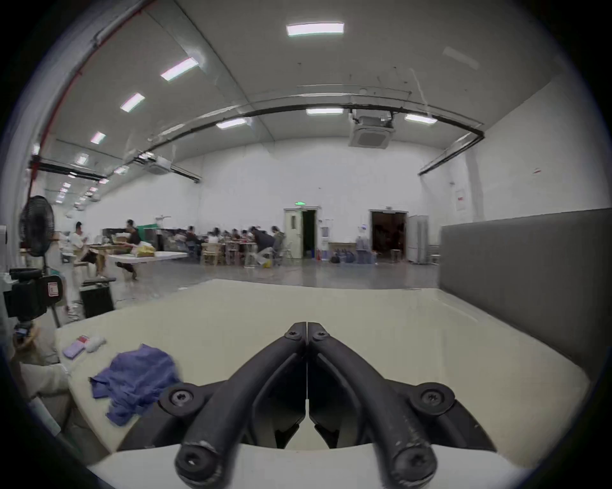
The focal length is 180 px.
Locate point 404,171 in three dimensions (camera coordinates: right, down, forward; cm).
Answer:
(425.5, -313.9, 664.2)

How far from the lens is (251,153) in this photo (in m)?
7.50

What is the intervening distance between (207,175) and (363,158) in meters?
7.45

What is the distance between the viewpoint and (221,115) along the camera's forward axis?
15.460 ft

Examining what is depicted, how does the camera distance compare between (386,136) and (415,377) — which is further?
(386,136)

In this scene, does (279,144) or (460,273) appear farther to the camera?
(279,144)

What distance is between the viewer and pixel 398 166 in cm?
667.1

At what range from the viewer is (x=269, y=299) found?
1098mm

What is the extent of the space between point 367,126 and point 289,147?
189.04 inches

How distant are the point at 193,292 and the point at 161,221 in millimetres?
10367

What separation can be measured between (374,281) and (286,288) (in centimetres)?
305.4

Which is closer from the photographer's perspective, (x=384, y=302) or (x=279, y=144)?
(x=384, y=302)

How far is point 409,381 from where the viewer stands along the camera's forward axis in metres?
0.35

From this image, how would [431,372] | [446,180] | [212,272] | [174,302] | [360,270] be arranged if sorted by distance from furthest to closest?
1. [446,180]
2. [360,270]
3. [212,272]
4. [174,302]
5. [431,372]

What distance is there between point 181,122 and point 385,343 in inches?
306.14

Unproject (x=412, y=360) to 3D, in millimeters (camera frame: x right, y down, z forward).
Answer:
(349, 378, 447)

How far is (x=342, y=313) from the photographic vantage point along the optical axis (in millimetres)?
887

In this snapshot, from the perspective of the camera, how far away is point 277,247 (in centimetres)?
553.6

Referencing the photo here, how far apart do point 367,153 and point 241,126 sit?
5.39 m

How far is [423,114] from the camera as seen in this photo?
278.5cm

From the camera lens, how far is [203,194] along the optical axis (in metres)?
7.87

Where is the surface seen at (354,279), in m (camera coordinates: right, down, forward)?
(1.143, 0.801, 4.082)

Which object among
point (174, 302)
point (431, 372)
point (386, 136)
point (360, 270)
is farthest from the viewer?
point (360, 270)
